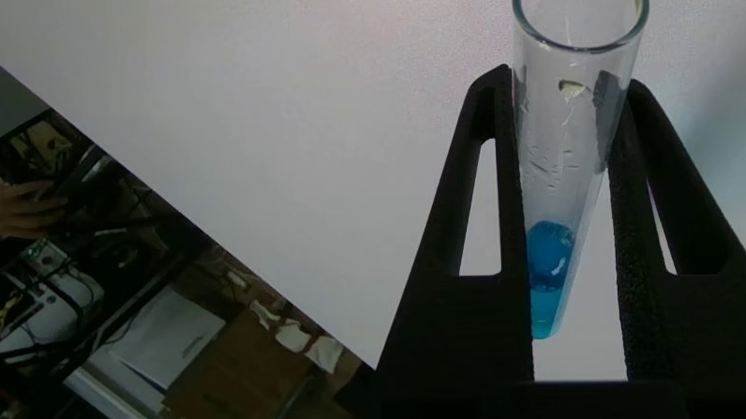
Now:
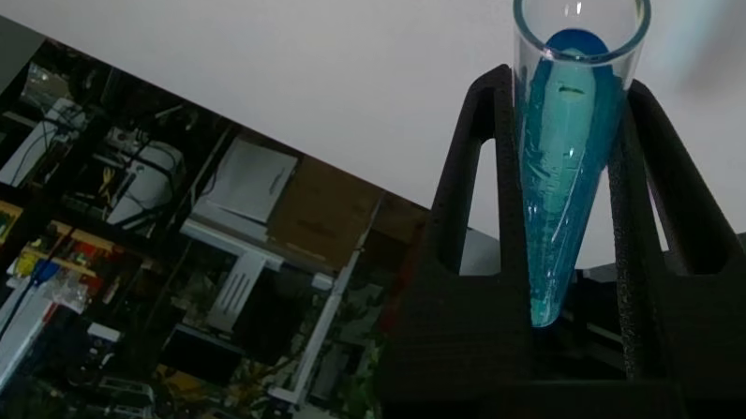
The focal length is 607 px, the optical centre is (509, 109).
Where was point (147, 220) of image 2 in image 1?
[34, 358]
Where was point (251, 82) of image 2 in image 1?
[219, 172]
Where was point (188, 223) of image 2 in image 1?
[79, 373]
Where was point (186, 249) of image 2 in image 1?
[63, 408]
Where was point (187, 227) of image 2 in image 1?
[76, 378]
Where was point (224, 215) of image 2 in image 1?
[123, 371]
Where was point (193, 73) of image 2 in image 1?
[164, 156]
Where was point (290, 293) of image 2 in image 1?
out of view
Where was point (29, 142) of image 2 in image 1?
out of view
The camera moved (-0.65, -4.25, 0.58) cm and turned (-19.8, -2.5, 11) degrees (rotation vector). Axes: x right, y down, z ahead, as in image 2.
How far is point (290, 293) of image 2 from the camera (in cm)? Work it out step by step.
Match in image 1: out of view, so can't triangulate
Depth by eye ≈ 265.5 cm
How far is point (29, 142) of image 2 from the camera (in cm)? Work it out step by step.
Match in image 1: out of view, so can't triangulate
Depth by eye ≈ 246.7 cm
